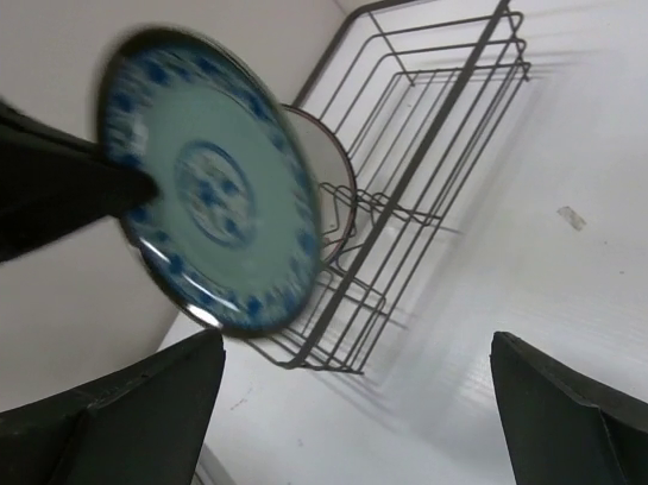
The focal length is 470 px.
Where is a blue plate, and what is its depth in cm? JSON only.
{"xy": [226, 240], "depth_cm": 23.3}
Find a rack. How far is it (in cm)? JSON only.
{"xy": [416, 101], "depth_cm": 60.8}
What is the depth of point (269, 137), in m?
0.18
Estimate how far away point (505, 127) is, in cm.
48.8
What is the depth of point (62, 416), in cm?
7.8
